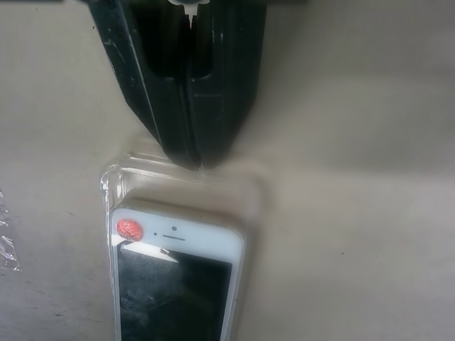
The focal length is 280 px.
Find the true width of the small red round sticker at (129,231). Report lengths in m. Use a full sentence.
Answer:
From the image, the width of the small red round sticker at (129,231) is estimated at 0.012m.
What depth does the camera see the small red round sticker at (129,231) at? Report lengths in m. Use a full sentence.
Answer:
Relative to the camera, the small red round sticker at (129,231) sits at a depth of 0.114m.
